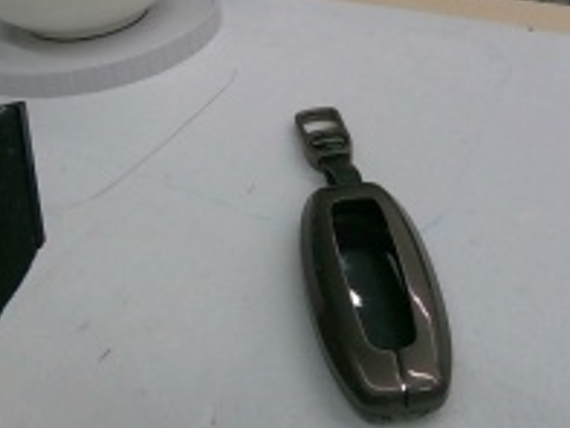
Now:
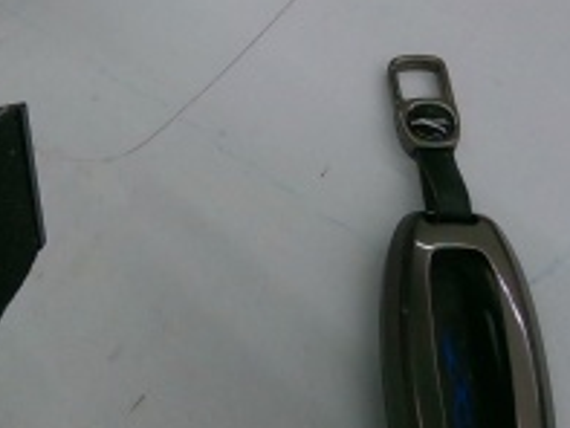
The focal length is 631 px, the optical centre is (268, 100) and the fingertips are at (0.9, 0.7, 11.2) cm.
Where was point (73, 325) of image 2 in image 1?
[48, 311]
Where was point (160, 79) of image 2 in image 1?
[116, 151]
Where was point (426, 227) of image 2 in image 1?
[328, 192]
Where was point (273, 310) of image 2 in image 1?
[216, 278]
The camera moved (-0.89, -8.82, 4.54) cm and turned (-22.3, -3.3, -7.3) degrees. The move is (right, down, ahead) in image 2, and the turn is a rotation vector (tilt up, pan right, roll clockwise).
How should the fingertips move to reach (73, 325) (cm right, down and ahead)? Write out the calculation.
Same point in image 1: (48, 311)
Lens distortion: small
Corrected for the turn = (48, 311) rotated by (22.3, 3.3, 7.3) degrees = (88, 32)
Shift in y = 32 - 325 = -293 px
Pixels from centre = 32 - 100 = -68 px
Depth = (focal length * move down - pixels from centre * move ahead) / shift = (631 * (-8.82) - (-68) * 4.54) / (-293) = (-5565.42 - (-308.72)) / (-293) = -5256.7 / (-293) = 17.9 cm
Right of the camera = (x - centre x) * depth / focal length = (73 - 268) * 17.9 / 631 = -5.5 cm
Down from the camera = (y - centre y) * depth / focal length = (325 - 100) * 17.9 / 631 = 6.4 cm
Offset = (right, down, depth) - fingertips = (-5.5, 6.4, 17.9) - (0.9, 0.7, 11.2) = (-6.4, 5.7, 6.7) cm
Between the fingers? no
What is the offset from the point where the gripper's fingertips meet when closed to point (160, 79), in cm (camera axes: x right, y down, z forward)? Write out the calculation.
Same point in image 1: (116, 151)
Lens distortion: small
Corrected for the turn = (116, 151) rotated by (22.3, 3.3, 7.3) degrees = (158, -118)
Shift in y = -118 - 79 = -197 px
Pixels from centre = -118 - 100 = -218 px
Depth = (focal length * move down - pixels from centre * move ahead) / shift = (631 * (-8.82) - (-218) * 4.54) / (-197) = (-5565.42 - (-989.72)) / (-197) = -4575.7 / (-197) = 23.2 cm
Right of the camera = (x - centre x) * depth / focal length = (160 - 268) * 23.2 / 631 = -4.0 cm
Down from the camera = (y - centre y) * depth / focal length = (79 - 100) * 23.2 / 631 = -0.8 cm
Offset = (right, down, depth) - fingertips = (-4.0, -0.8, 23.2) - (0.9, 0.7, 11.2) = (-4.9, -1.5, 12.0) cm
Between the fingers? no
